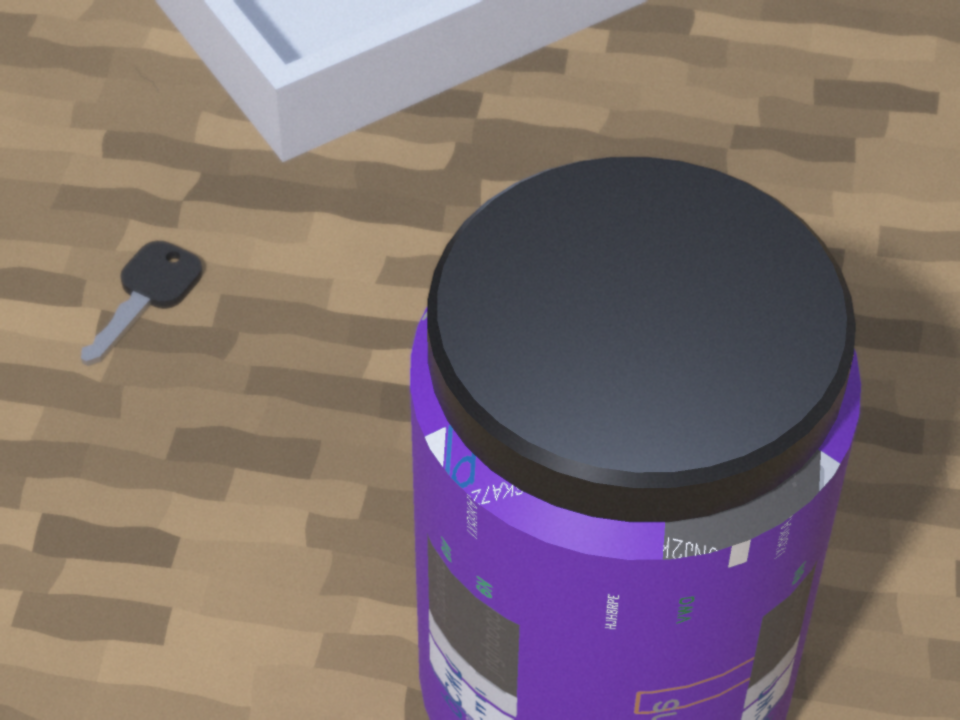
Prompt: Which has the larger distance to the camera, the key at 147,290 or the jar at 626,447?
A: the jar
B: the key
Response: B

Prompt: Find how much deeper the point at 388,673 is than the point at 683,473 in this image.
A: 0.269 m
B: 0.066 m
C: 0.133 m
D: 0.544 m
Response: C

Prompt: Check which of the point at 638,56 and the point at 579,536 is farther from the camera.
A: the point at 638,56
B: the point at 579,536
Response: A

